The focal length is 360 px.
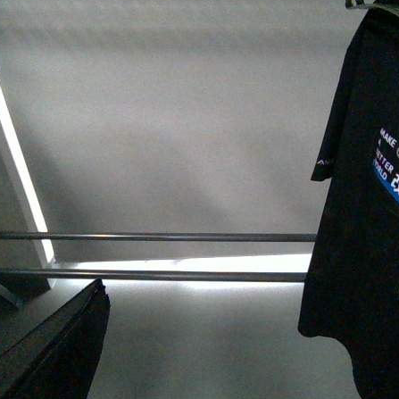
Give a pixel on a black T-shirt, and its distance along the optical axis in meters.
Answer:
(395, 121), 0.528 meters

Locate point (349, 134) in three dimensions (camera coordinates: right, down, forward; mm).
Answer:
(271, -118, 630)

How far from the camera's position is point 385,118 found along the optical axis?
21.78 inches

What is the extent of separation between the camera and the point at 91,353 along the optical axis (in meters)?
0.089

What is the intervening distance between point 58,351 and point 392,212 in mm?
604

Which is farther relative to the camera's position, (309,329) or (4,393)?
(309,329)

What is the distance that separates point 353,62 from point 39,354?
25.66 inches

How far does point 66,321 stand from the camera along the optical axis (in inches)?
3.18

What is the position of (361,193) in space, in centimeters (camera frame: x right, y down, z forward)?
(30.5, -1.2, 65.6)

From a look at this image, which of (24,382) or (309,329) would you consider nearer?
(24,382)

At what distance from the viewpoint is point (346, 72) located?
605 mm

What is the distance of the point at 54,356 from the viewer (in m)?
0.074

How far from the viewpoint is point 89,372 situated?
89 millimetres

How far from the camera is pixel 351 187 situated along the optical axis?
0.663m

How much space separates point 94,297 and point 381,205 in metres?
0.611

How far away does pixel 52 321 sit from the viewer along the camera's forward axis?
0.081 meters

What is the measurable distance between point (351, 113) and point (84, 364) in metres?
0.634
